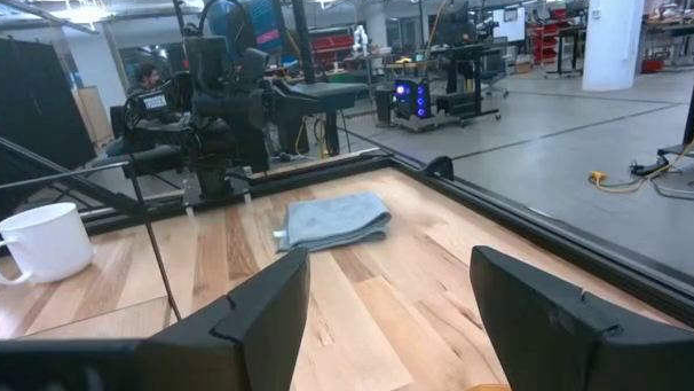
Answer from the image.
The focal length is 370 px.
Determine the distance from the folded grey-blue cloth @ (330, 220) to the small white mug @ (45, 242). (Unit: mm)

The estimated distance from the small white mug @ (45, 242) to the folded grey-blue cloth @ (330, 220) is 380 millimetres.

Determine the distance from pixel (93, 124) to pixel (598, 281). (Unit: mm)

The estimated distance from pixel (598, 281) to pixel (93, 124) is 4991 millimetres.

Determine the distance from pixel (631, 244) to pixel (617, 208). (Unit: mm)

The estimated distance from pixel (617, 208) to pixel (631, 244) is 467 millimetres.

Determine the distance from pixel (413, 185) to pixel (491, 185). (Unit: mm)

The estimated distance from pixel (491, 185) to pixel (413, 185) is 2403 millimetres.

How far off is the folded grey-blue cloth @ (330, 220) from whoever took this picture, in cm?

Seen from the camera, the folded grey-blue cloth @ (330, 220) lies at a depth of 55.5 centimetres.

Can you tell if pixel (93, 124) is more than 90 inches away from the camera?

yes

